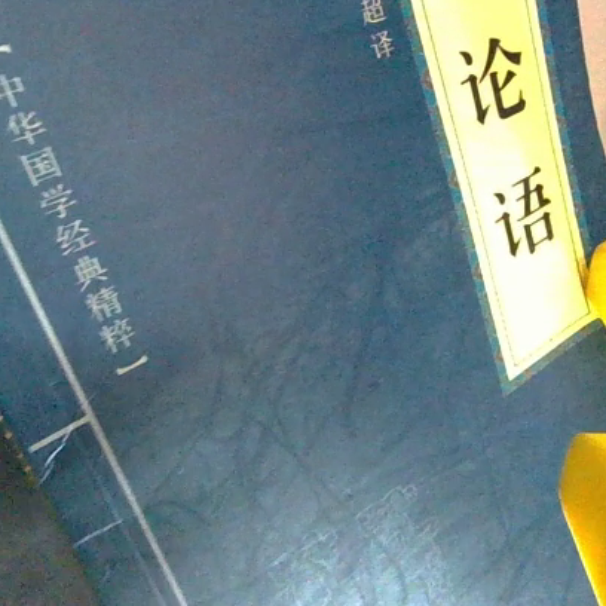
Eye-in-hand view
What's the lateral misalignment of the book cover at pixel (227, 265) relative to the jaws? I need it in centimetres.
=> 0.7 cm left.
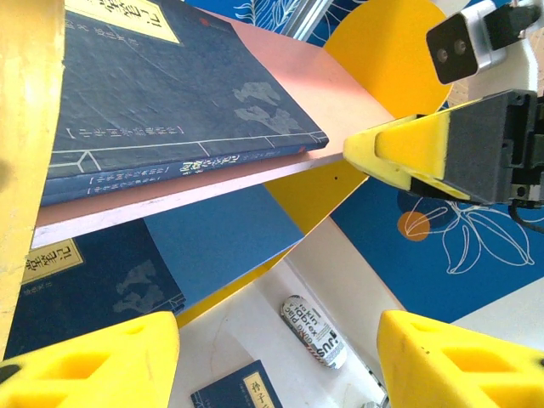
What's the lateral misalignment of the pink top board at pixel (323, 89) relative to the jaws? I need it in centimetres.
=> 5.4 cm right.
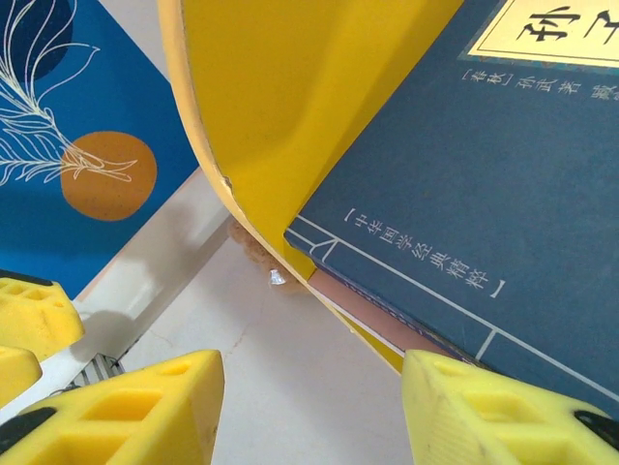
What's the lateral misalignment of the book at pixel (484, 185) relative to the jaws? I need it in centimetres.
=> 4.5 cm right.
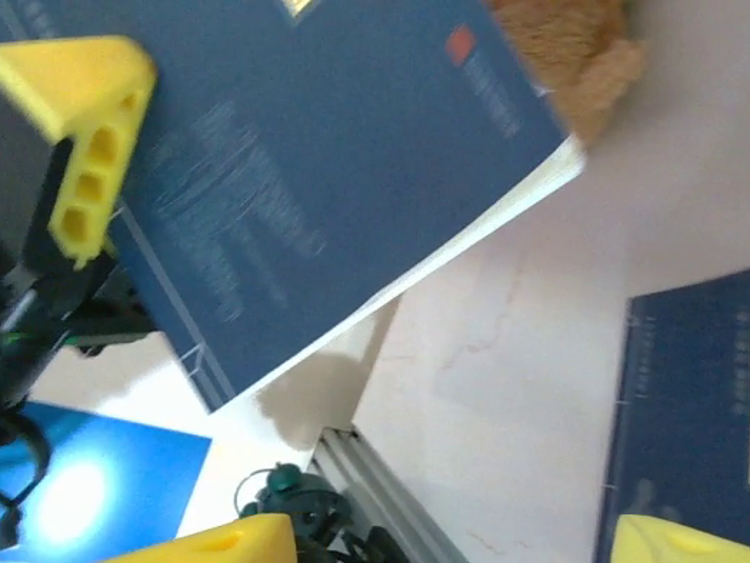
What's the lateral misalignment of the flat book at pixel (745, 429) relative to the jaws? I need it in centimetres.
=> 13.7 cm right.
